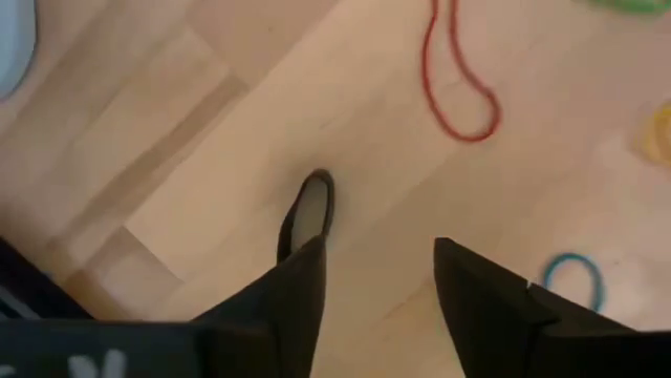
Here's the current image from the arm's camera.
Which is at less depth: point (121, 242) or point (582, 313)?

Point (582, 313).

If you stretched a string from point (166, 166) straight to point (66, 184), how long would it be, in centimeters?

5.7 cm.

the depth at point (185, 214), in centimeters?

18.4 cm.

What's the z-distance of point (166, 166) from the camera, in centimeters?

17.9 cm.

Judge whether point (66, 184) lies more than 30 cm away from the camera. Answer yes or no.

No.

